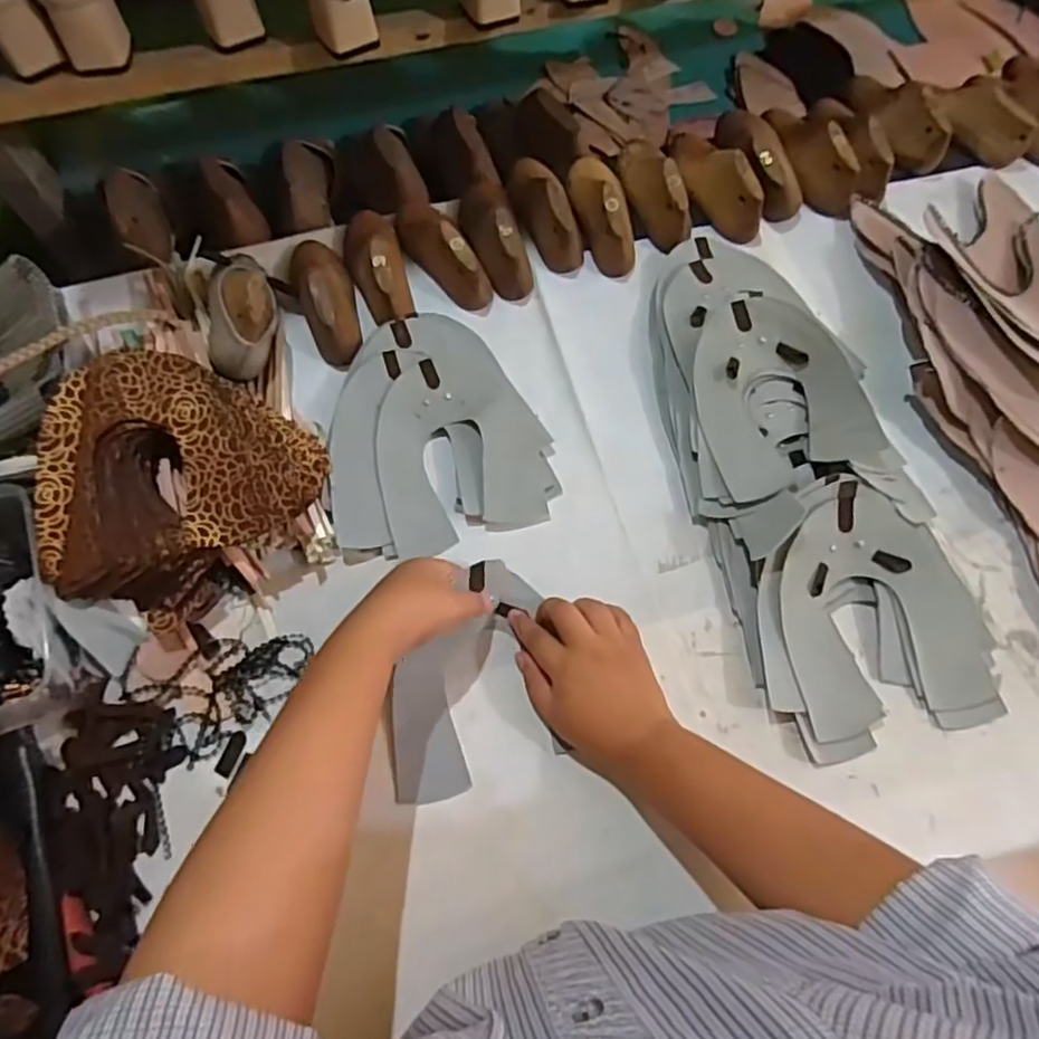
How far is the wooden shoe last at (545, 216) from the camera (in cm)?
65.9
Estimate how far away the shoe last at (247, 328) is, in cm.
59.3
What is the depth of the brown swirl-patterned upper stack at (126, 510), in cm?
52.0
